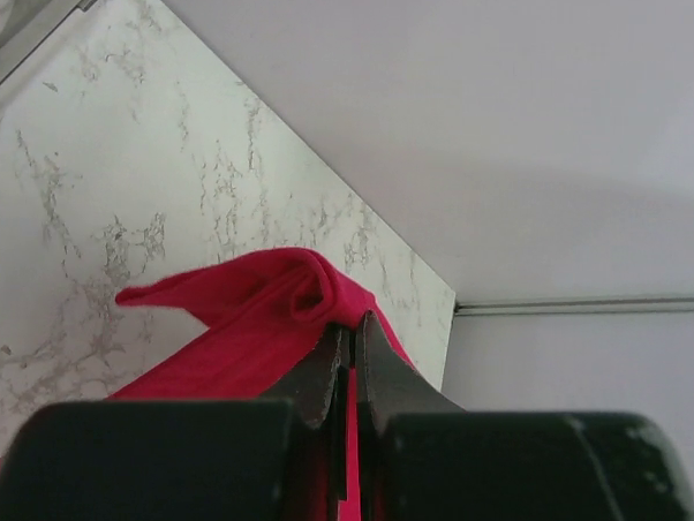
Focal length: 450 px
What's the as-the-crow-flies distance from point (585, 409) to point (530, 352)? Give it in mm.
150 millimetres.
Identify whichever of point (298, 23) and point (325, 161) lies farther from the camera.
Point (325, 161).
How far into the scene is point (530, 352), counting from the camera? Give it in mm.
926 millimetres.
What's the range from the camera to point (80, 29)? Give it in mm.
441 millimetres.
